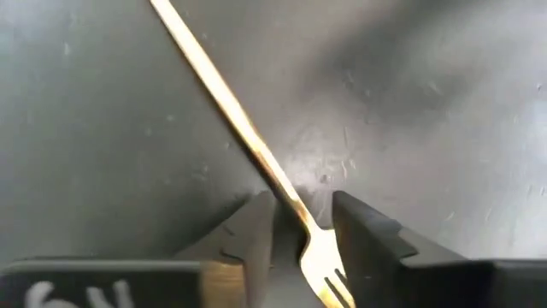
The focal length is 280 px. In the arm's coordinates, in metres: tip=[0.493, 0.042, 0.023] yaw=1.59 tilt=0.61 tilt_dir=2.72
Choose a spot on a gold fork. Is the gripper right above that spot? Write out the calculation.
Gold fork: at (248, 140)
Spot straight below the gripper: (292, 202)
Offset right in the picture ≈ -0.020 m
Offset up in the picture ≈ 0.026 m
Picture right, in the arm's axes = (cos(yaw), sin(yaw)) = (cos(1.59), sin(1.59)) = (-0.019, 1.000)
Picture up, in the arm's axes = (-sin(yaw), cos(yaw)) = (-1.000, -0.019)
Move = offset right * picture right + offset up * picture up = -0.020 * (-0.019, 1.000) + 0.026 * (-1.000, -0.019) = (-0.026, -0.020) m
New position = tip + move = (0.493, 0.042) + (-0.026, -0.020) = (0.467, 0.022) m
Distance to move = sqrt((-0.026)^2 + (-0.020)^2) = 0.033 m
Lined up (within 0.02 m)? 0.033 >= 0.02, so no
